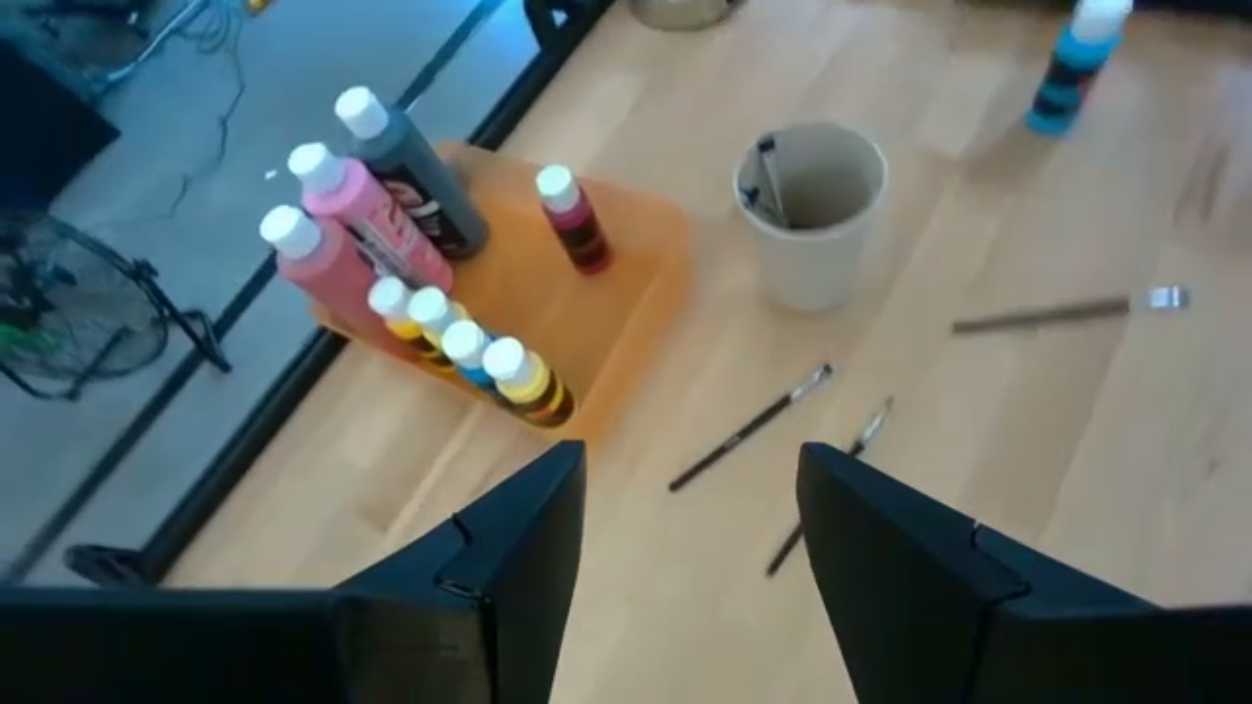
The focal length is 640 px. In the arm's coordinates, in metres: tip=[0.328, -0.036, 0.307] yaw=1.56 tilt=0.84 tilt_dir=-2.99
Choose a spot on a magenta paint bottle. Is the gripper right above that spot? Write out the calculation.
Magenta paint bottle: at (345, 196)
Going straight down, the gripper lands at: (743, 624)
Gap right in the image ~ -0.241 m
Gap up in the image ~ 0.259 m
Image right, in the arm's axes = (cos(yaw), sin(yaw)) = (cos(1.56), sin(1.56)) = (0.011, 1.000)
Image up, in the arm's axes = (-sin(yaw), cos(yaw)) = (-1.000, 0.011)
Move = gap right * image right + gap up * image up = -0.241 * (0.011, 1.000) + 0.259 * (-1.000, 0.011) = (-0.262, -0.238) m
Goal = tip + move = (0.328, -0.036) + (-0.262, -0.238) = (0.066, -0.274) m
Length of the move = sqrt((-0.262)**2 + (-0.238)**2) = 0.354 m
Lined up (within 0.02 m)? 0.354 >= 0.02, so no
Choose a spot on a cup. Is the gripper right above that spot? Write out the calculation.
Cup: at (818, 153)
Going straight down, the gripper lands at: (743, 624)
Gap right in the image ~ 0.071 m
Gap up in the image ~ 0.261 m
Image right, in the arm's axes = (cos(yaw), sin(yaw)) = (cos(1.56), sin(1.56)) = (0.011, 1.000)
Image up, in the arm's axes = (-sin(yaw), cos(yaw)) = (-1.000, 0.011)
Move = gap right * image right + gap up * image up = 0.071 * (0.011, 1.000) + 0.261 * (-1.000, 0.011) = (-0.260, 0.074) m
Goal = tip + move = (0.328, -0.036) + (-0.260, 0.074) = (0.068, 0.038) m
Length of the move = sqrt((-0.260)**2 + 0.074**2) = 0.270 m
Lined up (within 0.02 m)? 0.270 >= 0.02, so no
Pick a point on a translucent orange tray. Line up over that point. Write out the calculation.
Translucent orange tray: at (593, 321)
Going straight down, the gripper lands at: (743, 624)
Gap right in the image ~ -0.099 m
Gap up in the image ~ 0.224 m
Image right, in the arm's axes = (cos(yaw), sin(yaw)) = (cos(1.56), sin(1.56)) = (0.011, 1.000)
Image up, in the arm's axes = (-sin(yaw), cos(yaw)) = (-1.000, 0.011)
Move = gap right * image right + gap up * image up = -0.099 * (0.011, 1.000) + 0.224 * (-1.000, 0.011) = (-0.225, -0.097) m
Goal = tip + move = (0.328, -0.036) + (-0.225, -0.097) = (0.103, -0.133) m
Length of the move = sqrt((-0.225)**2 + (-0.097)**2) = 0.245 m
Already lined up (within 0.02 m)? 0.245 >= 0.02, so no
